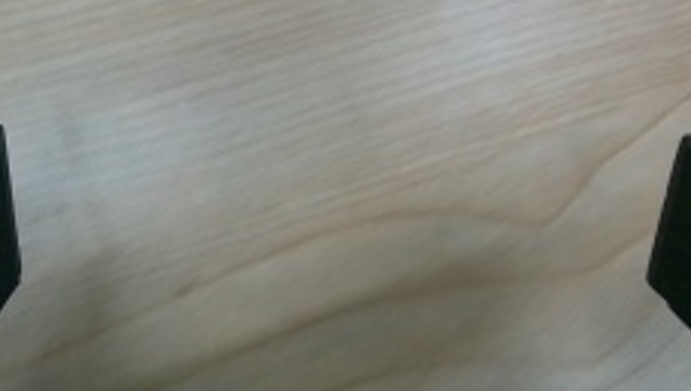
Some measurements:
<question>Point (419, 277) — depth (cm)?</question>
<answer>12.1 cm</answer>
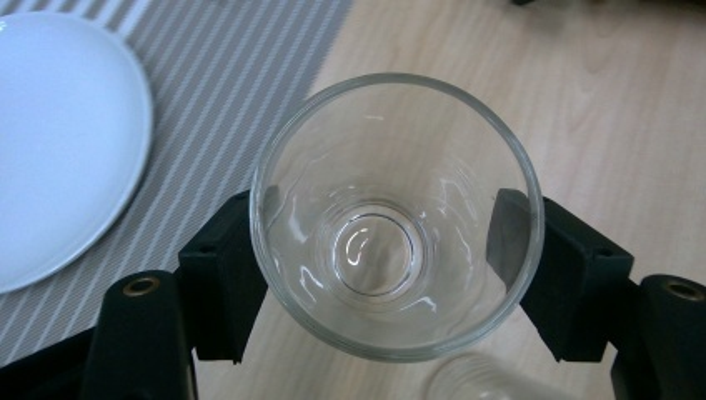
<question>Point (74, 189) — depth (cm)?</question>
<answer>24.6 cm</answer>
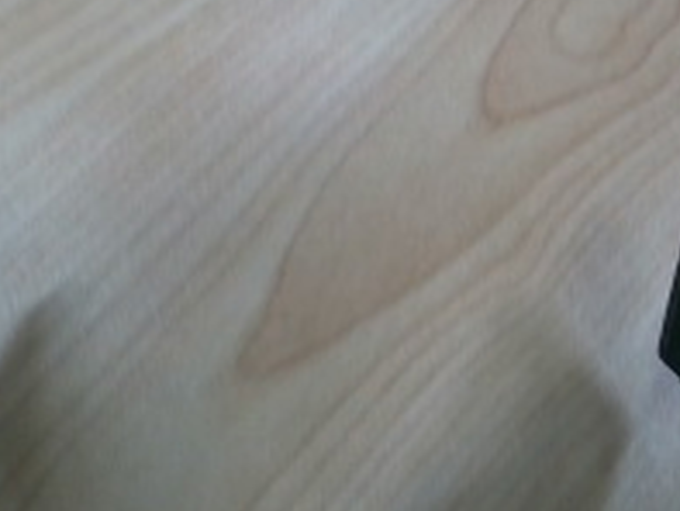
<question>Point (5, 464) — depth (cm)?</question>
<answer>9.7 cm</answer>
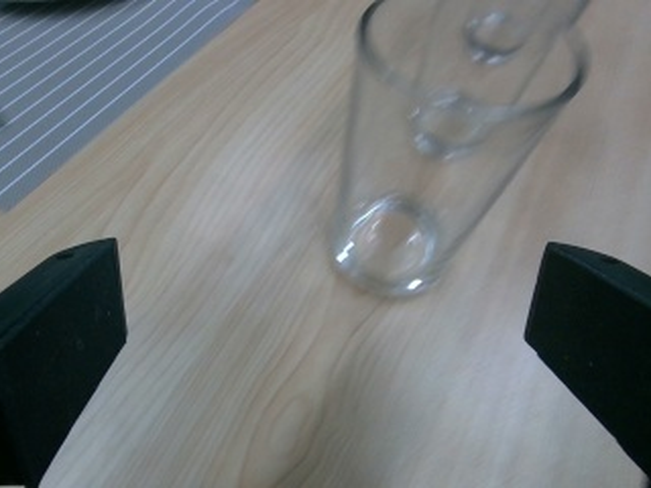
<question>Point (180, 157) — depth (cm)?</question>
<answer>23.9 cm</answer>
